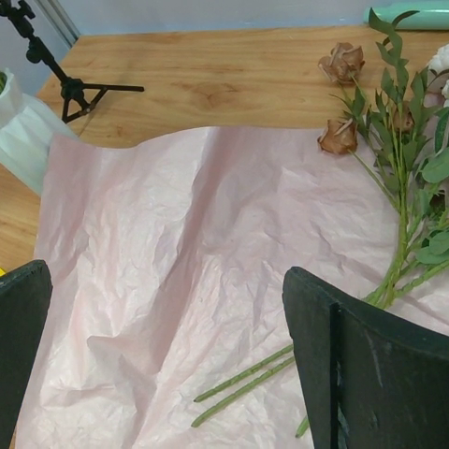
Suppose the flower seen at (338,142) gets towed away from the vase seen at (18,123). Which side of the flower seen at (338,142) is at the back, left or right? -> Left.
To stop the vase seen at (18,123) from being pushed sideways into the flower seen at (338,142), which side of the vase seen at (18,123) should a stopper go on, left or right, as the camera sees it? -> Right.
